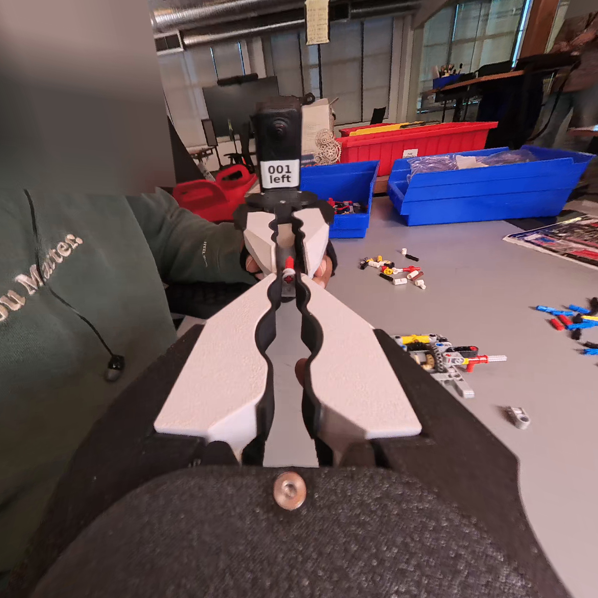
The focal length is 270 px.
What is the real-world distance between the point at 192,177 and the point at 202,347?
4.588 ft

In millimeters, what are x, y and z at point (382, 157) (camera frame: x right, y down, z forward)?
(241, -409, 800)

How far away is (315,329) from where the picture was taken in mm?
98

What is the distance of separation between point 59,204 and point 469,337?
1.340ft

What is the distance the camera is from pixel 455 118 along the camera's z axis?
11.520 ft

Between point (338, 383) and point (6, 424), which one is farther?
point (6, 424)

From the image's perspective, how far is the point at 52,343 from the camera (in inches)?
7.81

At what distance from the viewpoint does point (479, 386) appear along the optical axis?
0.772ft

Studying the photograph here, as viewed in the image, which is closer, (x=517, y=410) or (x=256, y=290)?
(x=256, y=290)

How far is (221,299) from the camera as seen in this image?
0.366 metres

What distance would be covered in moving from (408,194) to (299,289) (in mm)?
492

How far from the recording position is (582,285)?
339 mm

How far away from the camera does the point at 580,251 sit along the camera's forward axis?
407mm

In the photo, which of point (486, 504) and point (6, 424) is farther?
point (6, 424)

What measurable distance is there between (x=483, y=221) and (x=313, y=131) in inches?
35.27

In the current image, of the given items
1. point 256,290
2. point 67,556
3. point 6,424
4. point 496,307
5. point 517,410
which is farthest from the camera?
point 496,307

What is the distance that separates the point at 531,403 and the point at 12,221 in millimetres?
418

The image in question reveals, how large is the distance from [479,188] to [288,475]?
607 millimetres

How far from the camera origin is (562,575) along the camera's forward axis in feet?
0.458

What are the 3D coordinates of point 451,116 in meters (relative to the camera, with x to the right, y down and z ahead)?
(2.345, -2.819, 4.296)

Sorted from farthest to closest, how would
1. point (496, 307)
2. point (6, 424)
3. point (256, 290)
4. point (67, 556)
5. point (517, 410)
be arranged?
1. point (496, 307)
2. point (517, 410)
3. point (6, 424)
4. point (256, 290)
5. point (67, 556)

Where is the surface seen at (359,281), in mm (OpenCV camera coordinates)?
(88, -25, 403)

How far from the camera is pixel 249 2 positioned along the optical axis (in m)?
4.307
